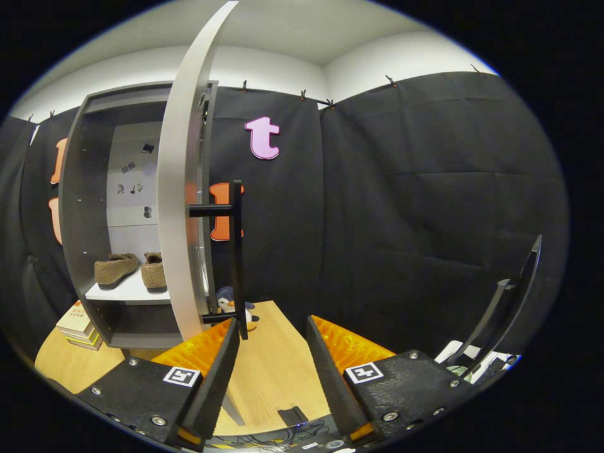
Length of the straight line joining the surface at 318,128 and the surface at 260,158 in centimeters? Return JSON.

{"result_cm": 49.0}

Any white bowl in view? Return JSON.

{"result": false}

Range to the surface at 265,128 in centimeters? Return JSON.

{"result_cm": 108.5}

